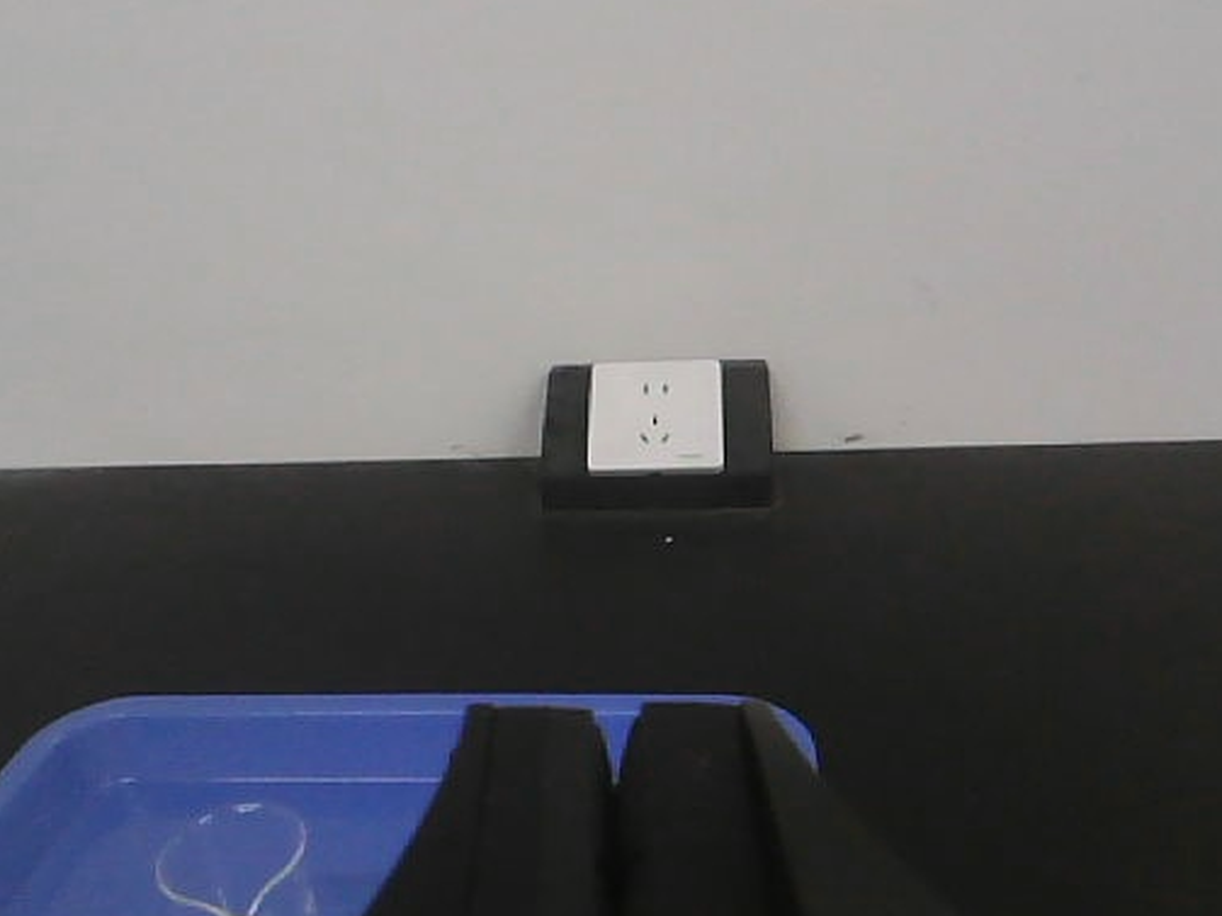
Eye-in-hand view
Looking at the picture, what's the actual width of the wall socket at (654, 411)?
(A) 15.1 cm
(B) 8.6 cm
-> (B)
